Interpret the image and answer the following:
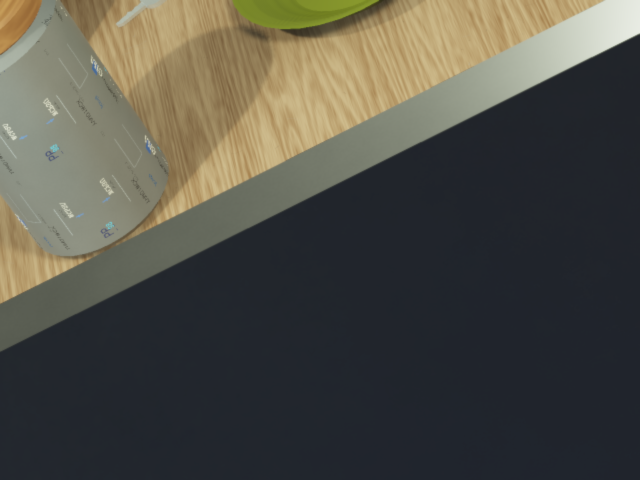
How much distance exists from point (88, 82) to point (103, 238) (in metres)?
0.09

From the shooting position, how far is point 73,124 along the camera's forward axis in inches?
49.15

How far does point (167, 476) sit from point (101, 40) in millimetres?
774

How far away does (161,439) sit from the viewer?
0.69 meters

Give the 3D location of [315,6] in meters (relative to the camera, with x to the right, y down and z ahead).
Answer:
(-0.003, -0.132, 1.366)

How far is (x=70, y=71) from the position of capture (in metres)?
1.24

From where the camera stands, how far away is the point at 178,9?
4.706ft

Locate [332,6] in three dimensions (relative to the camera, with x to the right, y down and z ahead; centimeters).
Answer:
(0.7, -13.1, 135.8)

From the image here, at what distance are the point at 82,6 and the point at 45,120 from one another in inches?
10.21

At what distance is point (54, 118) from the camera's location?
1.24m

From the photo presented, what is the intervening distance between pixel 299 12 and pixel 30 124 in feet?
0.65

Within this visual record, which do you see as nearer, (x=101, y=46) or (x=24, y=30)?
(x=24, y=30)

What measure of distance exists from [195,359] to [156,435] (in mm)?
29

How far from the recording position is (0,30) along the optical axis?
1209 millimetres

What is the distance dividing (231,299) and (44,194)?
0.61 meters

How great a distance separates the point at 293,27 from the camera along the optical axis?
133.0 centimetres

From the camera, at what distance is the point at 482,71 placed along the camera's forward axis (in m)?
0.66

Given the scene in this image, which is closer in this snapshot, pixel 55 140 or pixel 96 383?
pixel 96 383

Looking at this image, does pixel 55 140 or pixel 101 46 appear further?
pixel 101 46

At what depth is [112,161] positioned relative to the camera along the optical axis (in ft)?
4.17

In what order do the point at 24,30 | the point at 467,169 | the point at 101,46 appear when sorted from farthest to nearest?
the point at 101,46, the point at 24,30, the point at 467,169

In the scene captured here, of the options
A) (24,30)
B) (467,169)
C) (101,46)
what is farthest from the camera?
(101,46)

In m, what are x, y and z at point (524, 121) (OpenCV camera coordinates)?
(0.055, -0.032, 0.648)
